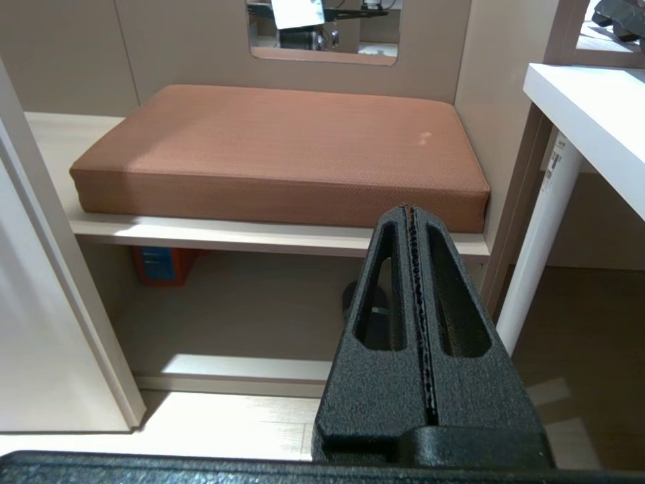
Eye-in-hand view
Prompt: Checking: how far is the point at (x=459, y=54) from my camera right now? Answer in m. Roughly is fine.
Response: 0.99 m

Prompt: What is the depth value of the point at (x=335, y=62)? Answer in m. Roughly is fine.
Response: 1.03 m

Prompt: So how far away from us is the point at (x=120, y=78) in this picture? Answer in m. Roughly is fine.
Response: 1.10 m

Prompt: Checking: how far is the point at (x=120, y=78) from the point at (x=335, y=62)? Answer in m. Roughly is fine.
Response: 0.52 m

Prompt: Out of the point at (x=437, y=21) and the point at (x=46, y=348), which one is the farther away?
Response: the point at (x=437, y=21)

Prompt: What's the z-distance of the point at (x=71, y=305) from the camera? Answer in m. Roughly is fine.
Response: 0.71 m

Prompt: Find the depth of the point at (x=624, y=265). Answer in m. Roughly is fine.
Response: 1.32 m

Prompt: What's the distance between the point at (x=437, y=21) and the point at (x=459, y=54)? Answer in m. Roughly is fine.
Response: 0.09 m

